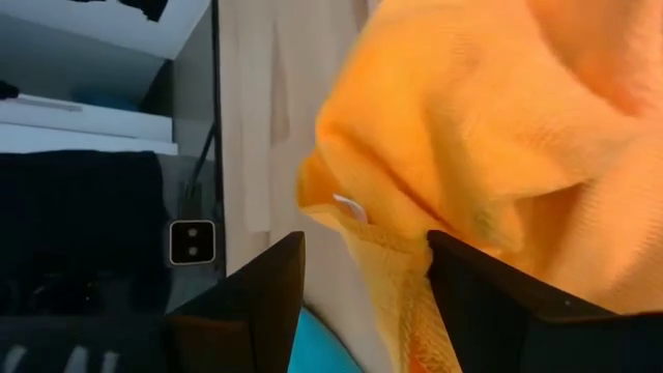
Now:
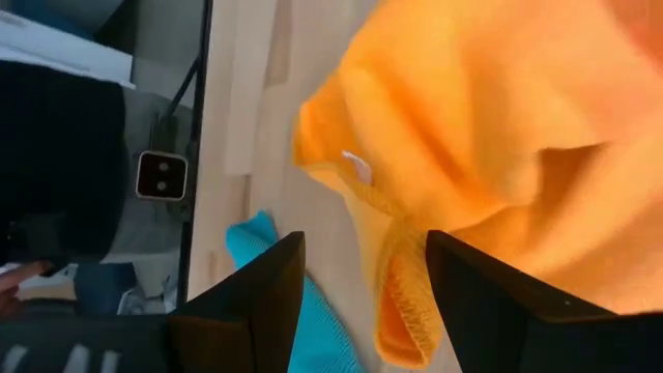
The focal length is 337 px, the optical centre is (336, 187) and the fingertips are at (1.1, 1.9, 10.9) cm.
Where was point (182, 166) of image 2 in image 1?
[210, 228]
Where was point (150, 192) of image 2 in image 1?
[183, 259]
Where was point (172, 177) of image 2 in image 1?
[201, 241]
